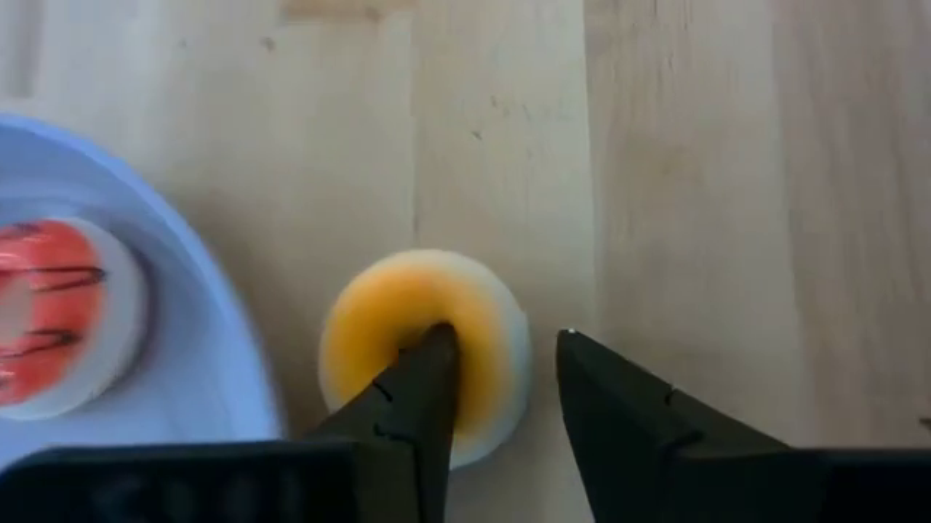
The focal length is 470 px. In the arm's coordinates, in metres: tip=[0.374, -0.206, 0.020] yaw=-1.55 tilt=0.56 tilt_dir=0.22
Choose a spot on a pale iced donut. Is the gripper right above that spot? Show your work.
Pale iced donut: pixel (73, 288)
Going straight down, the gripper lands at: (513, 350)
Offset right in the picture ≈ -0.107 m
Offset up in the picture ≈ 0.016 m
Picture right, in the arm's axes = (cos(yaw), sin(yaw)) = (cos(-1.55), sin(-1.55)) = (0.021, -1.000)
Picture up, in the arm's axes = (-sin(yaw), cos(yaw)) = (1.000, 0.021)
Move = offset right · picture right + offset up · picture up = -0.107 · (0.021, -1.000) + 0.016 · (1.000, 0.021) = (0.014, 0.107) m
Goal = tip + move = (0.374, -0.206) + (0.014, 0.107) = (0.388, -0.099) m
Length of the move = √(0.014² + 0.107²) = 0.108 m
Lined up (within 0.02 m)? 0.108 ≥ 0.02, so no
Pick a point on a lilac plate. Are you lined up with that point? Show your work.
Lilac plate: pixel (192, 397)
Going straight down, the gripper lands at: (513, 350)
Offset right in the picture ≈ -0.082 m
Offset up in the picture ≈ -0.011 m
Picture right, in the arm's axes = (cos(yaw), sin(yaw)) = (cos(-1.55), sin(-1.55)) = (0.021, -1.000)
Picture up, in the arm's axes = (-sin(yaw), cos(yaw)) = (1.000, 0.021)
Move = offset right · picture right + offset up · picture up = -0.082 · (0.021, -1.000) + (-0.011) · (1.000, 0.021) = (-0.013, 0.082) m
Goal = tip + move = (0.374, -0.206) + (-0.013, 0.082) = (0.361, -0.124) m
Length of the move = √((-0.013)² + 0.082²) = 0.083 m
Lined up (within 0.02 m)? 0.083 ≥ 0.02, so no
